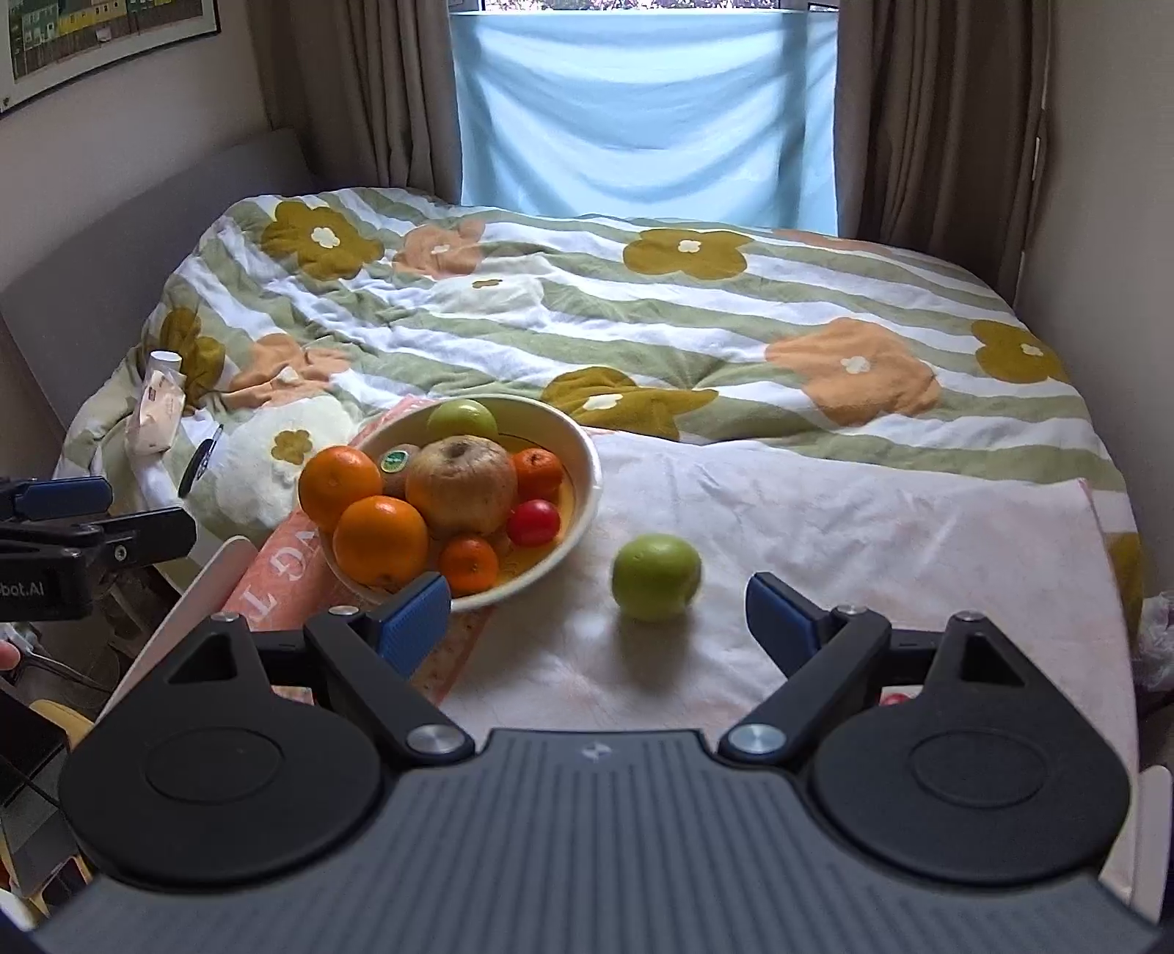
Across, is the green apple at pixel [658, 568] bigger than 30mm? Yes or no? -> yes
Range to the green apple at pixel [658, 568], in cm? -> 29.4cm
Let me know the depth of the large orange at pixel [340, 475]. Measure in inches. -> 12.7in
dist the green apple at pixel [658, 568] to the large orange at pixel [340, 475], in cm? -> 20.5cm
